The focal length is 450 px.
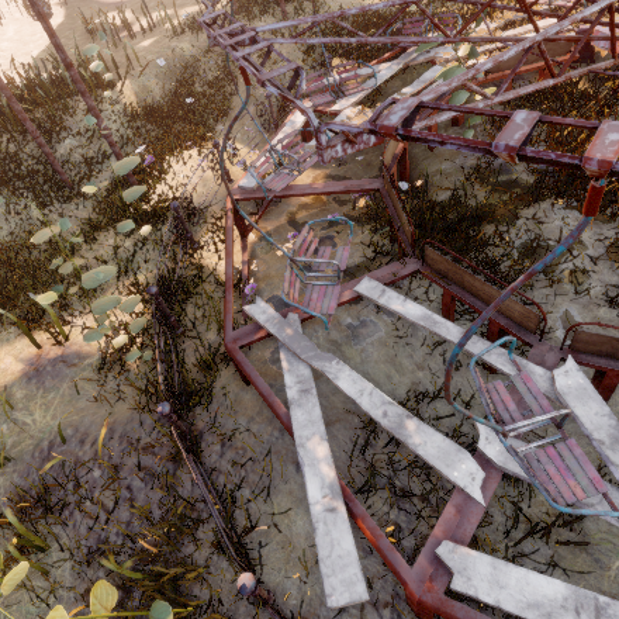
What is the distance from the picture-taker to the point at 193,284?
7825mm

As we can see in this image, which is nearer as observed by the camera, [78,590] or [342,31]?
[78,590]

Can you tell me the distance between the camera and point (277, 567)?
4812 millimetres

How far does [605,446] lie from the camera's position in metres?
4.13

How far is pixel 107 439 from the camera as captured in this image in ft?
20.4

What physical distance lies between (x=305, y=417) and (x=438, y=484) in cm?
174

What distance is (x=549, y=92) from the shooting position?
28.2ft

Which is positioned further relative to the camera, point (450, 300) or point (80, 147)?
point (80, 147)

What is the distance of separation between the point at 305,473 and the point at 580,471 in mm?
2210

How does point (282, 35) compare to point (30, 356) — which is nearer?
point (30, 356)

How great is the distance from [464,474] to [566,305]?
3373mm

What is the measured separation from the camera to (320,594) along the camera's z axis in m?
4.64

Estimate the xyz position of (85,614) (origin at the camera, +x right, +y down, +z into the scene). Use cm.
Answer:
(-242, 322, 503)

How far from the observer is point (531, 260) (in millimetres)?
6596

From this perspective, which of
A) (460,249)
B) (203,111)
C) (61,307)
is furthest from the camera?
(203,111)

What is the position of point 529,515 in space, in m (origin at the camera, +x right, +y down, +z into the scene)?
(2.21, 2.06, 5.08)

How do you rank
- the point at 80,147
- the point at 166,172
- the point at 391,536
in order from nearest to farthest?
the point at 391,536 → the point at 166,172 → the point at 80,147

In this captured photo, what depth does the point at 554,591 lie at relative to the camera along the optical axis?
146 inches

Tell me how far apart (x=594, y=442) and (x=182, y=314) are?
5.60m

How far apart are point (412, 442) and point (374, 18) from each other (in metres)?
11.4

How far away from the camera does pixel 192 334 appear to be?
7369 millimetres

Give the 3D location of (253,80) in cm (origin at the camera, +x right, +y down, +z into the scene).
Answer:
(-149, -611, 1130)

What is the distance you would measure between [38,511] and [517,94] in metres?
6.82
